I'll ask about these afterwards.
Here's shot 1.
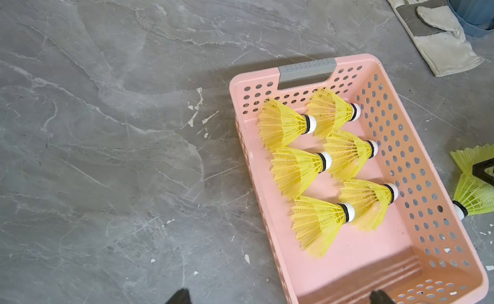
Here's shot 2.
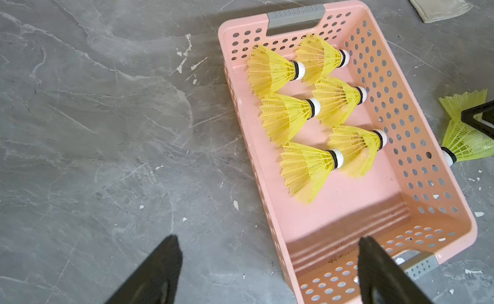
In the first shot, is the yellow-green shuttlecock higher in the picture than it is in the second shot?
no

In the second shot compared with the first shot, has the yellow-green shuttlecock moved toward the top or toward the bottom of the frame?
toward the top

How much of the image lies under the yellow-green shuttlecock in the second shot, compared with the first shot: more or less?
more

